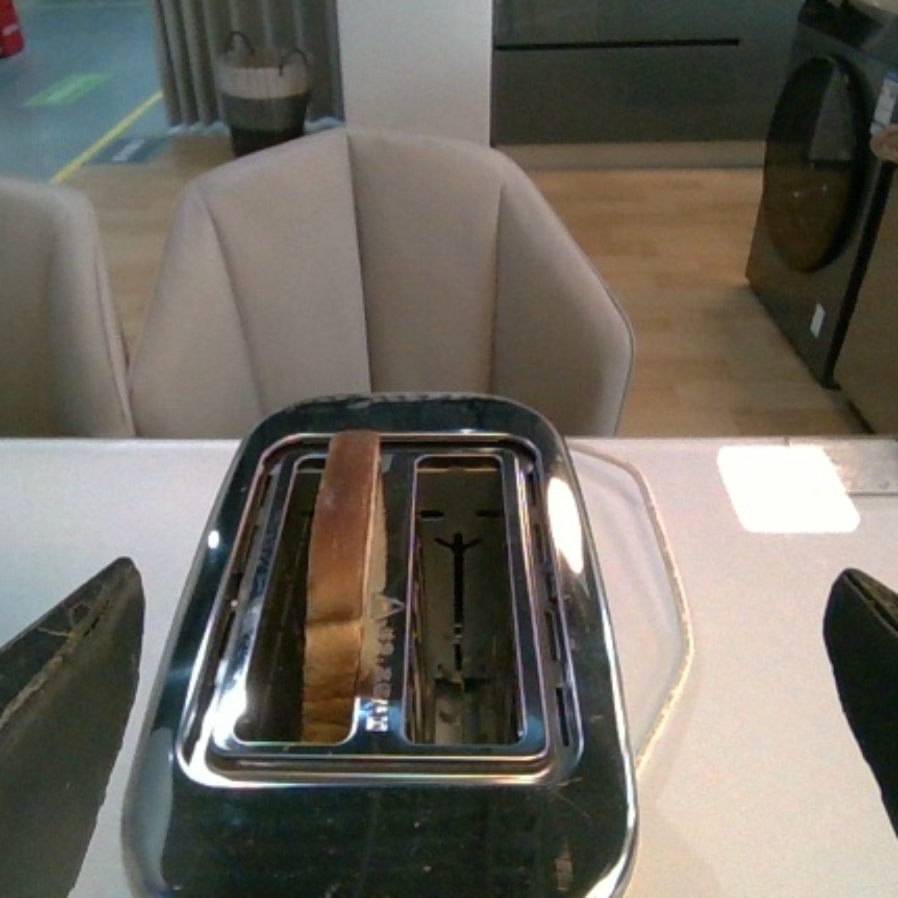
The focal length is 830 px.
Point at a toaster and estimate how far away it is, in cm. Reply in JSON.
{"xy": [482, 774], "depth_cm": 23.7}
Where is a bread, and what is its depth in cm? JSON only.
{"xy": [346, 544], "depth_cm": 27.0}
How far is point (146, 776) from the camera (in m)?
0.243
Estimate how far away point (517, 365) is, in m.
0.891
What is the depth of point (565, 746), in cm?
24.9
